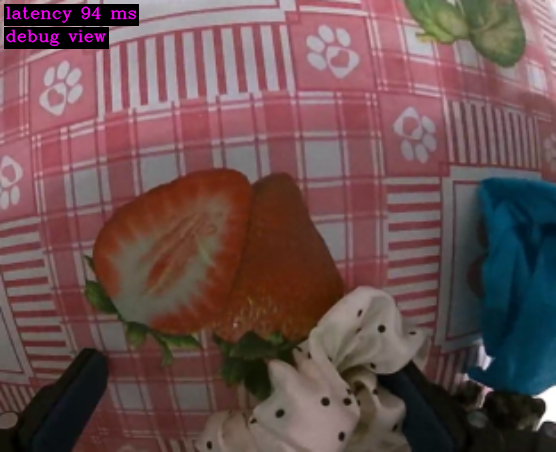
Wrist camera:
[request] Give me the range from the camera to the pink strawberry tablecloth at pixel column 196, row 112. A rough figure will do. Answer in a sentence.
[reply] Along the camera's viewing axis, the pink strawberry tablecloth at pixel column 196, row 112 is 9 centimetres out.
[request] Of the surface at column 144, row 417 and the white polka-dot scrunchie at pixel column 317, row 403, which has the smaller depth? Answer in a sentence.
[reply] Looking at the surface at column 144, row 417 and the white polka-dot scrunchie at pixel column 317, row 403, the camera sits closer to the white polka-dot scrunchie at pixel column 317, row 403.
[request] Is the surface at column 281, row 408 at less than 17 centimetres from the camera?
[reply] yes
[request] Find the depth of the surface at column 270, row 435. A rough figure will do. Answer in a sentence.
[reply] Looking through the camera, the surface at column 270, row 435 is about 8 centimetres away.
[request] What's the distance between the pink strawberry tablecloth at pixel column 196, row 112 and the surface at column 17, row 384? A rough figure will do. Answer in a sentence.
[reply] distance from the pink strawberry tablecloth at pixel column 196, row 112 to the surface at column 17, row 384 is roughly 14 centimetres
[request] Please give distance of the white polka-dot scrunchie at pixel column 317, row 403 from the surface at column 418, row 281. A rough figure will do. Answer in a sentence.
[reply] Taking depth into account, the white polka-dot scrunchie at pixel column 317, row 403 and the surface at column 418, row 281 are 6 centimetres apart.
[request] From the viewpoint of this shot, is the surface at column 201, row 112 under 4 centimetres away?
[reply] no
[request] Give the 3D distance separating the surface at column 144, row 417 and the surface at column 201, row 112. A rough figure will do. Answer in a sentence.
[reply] The straight-line distance between the surface at column 144, row 417 and the surface at column 201, row 112 is 12 centimetres.
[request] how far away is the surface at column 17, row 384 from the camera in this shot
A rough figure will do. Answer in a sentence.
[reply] The z-distance from the camera to the surface at column 17, row 384 is 9 centimetres.
